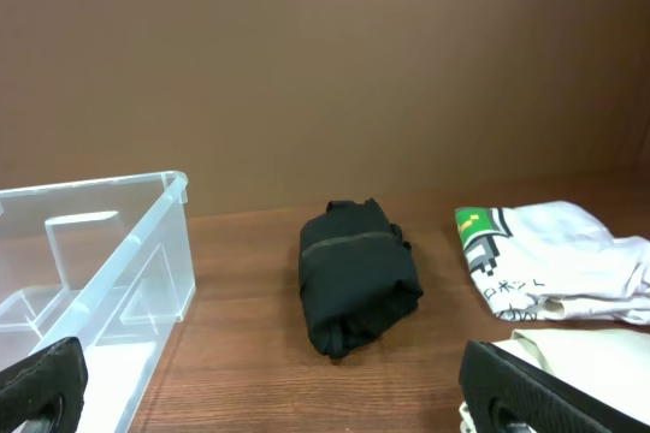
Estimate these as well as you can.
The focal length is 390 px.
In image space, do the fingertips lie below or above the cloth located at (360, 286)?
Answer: The fingertips appear below the cloth located at (360, 286) in the image.
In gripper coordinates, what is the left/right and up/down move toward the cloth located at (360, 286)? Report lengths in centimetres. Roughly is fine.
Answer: Go 6 cm right and 12 cm down.
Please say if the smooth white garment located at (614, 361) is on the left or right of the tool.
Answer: Pretty sure it's right.
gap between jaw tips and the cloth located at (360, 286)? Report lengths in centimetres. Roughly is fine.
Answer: Around 24 cm, I'd say.
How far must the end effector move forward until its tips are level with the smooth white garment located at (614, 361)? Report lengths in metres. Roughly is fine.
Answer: Estimated 0.10 m.
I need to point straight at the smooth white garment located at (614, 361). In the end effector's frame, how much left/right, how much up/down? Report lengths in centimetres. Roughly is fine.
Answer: Go 19 cm right and 10 cm down.
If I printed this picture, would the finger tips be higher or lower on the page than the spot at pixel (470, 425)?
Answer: In the picture, the finger tips appear higher than the spot at pixel (470, 425).
